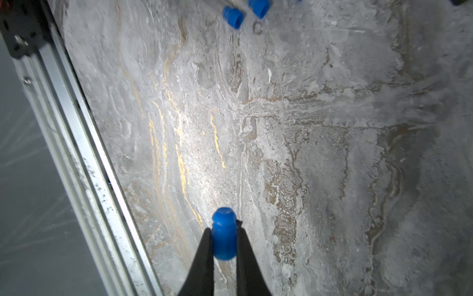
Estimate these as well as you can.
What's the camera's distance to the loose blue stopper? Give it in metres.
0.08
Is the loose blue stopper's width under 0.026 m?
Yep
